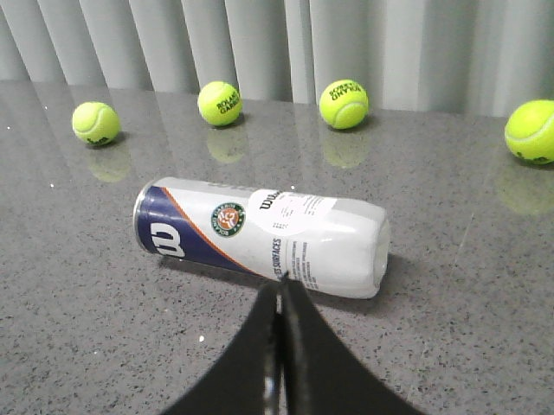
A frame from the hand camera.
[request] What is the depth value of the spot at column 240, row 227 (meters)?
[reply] 0.332 meters
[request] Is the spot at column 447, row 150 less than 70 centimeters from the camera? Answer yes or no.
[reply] yes
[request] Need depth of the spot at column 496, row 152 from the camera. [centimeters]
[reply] 50.3 centimeters
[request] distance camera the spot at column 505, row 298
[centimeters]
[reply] 31.5 centimeters
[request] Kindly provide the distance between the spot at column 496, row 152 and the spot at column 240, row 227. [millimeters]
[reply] 342 millimeters
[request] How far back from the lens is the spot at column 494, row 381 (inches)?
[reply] 10.3 inches
